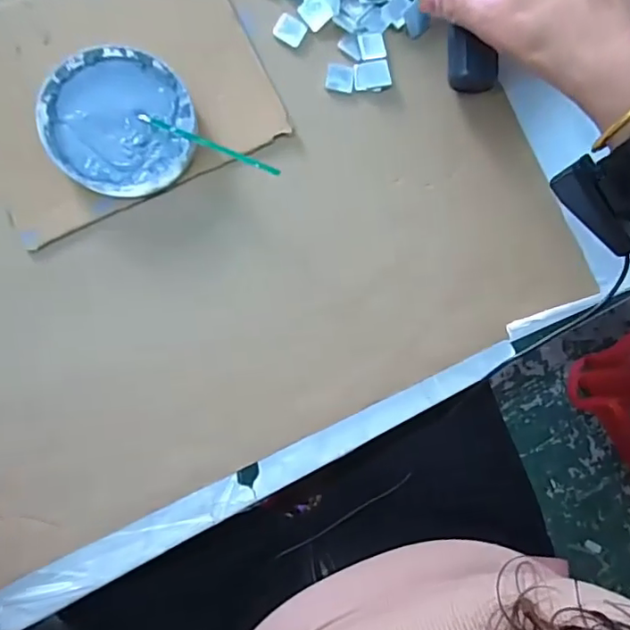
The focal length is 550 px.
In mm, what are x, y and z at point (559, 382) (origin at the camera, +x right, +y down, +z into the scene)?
(534, 146, 1114)

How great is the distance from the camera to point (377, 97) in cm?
43.0

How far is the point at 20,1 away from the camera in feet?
1.44

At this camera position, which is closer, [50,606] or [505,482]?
[50,606]

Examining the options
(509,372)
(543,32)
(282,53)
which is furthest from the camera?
(509,372)

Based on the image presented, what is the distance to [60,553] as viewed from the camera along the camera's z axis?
0.40m

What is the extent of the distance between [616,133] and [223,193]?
0.27 meters

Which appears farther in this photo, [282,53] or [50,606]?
[282,53]

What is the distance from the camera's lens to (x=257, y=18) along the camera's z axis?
1.444ft

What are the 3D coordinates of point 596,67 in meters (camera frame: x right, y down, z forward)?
(0.162, -0.142, 0.304)

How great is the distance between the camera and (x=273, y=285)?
0.43m

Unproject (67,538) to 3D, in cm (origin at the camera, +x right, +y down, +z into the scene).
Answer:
(-16.9, 15.8, 40.3)

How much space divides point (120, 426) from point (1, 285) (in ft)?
0.41

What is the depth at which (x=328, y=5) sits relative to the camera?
0.44 metres

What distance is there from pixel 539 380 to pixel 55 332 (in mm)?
972

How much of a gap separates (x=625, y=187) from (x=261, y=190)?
25.0cm

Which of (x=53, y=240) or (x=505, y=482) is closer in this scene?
(x=53, y=240)

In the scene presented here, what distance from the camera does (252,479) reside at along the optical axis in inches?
15.69

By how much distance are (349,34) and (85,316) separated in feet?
0.95

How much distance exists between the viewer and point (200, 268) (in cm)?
43.3

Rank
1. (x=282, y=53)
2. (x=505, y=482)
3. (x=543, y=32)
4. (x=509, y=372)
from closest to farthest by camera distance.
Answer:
(x=543, y=32) → (x=282, y=53) → (x=505, y=482) → (x=509, y=372)

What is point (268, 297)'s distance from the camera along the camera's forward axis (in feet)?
1.43

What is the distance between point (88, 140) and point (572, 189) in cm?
33.6
